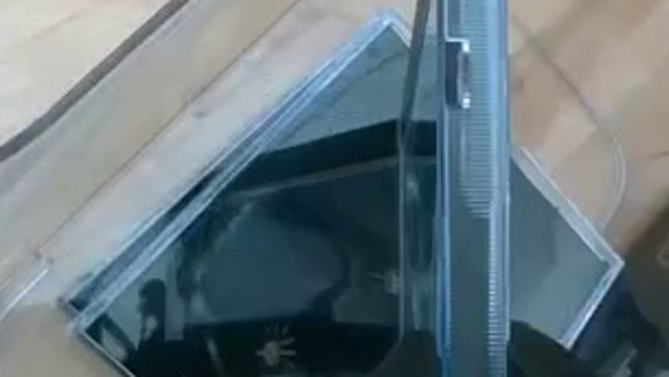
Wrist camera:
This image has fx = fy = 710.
Of the spot at <569, 202> and the jewel case at <466, 93>, which one is farther from the camera? Answer in a sentence.
I think the spot at <569, 202>.
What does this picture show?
A plastic jewel case stands on edge in front of another lying flat, with clear plastic around them on a table.
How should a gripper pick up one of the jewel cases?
Hold it gently by its edges, because the thin plastic can crack if squeezed hard.
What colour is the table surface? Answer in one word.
Tan
Give the 3D distance separating the dark grey square case at <257, 305> and the jewel case at <466, 93>. Tell me briefly.
Roughly 147 millimetres in a straight line.
